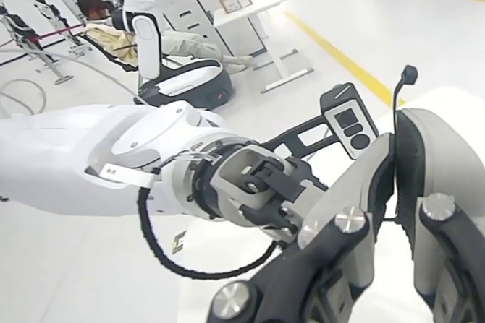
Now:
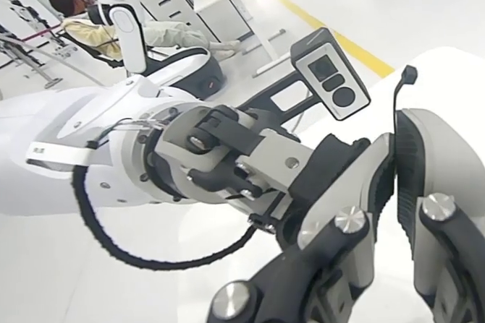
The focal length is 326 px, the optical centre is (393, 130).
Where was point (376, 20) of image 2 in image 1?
[385, 48]
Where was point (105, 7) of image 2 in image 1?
[128, 14]
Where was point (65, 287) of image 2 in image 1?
[47, 287]
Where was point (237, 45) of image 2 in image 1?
[249, 61]
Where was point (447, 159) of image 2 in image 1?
moved
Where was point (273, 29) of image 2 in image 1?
[286, 48]
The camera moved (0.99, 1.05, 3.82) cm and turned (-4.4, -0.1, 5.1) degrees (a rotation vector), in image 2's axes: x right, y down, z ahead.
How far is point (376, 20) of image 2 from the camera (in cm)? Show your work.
In image 1: (385, 48)
Lens distortion: small
Corrected for the turn = (385, 48) rotated by (4.4, 0.1, -5.1) degrees = (377, 22)
Shift in y = 22 - 20 = 2 px, too small to triangulate
Depth ~ 264.9 cm
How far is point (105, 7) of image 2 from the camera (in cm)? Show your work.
In image 1: (128, 14)
Lens distortion: small
Corrected for the turn = (128, 14) rotated by (4.4, 0.1, -5.1) degrees = (111, 10)
Shift in x = 111 - 105 = 6 px, too small to triangulate
Depth ~ 220.6 cm
